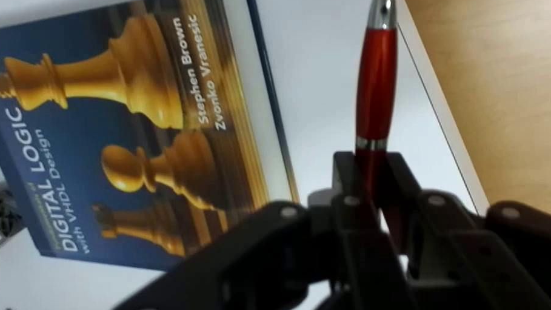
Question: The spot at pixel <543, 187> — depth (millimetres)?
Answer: I'd estimate 389 mm.

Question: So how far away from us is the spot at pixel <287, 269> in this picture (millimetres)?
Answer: Roughly 122 mm from the viewpoint.

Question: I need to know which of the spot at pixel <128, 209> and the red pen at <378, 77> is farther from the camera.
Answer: It would be the spot at pixel <128, 209>.

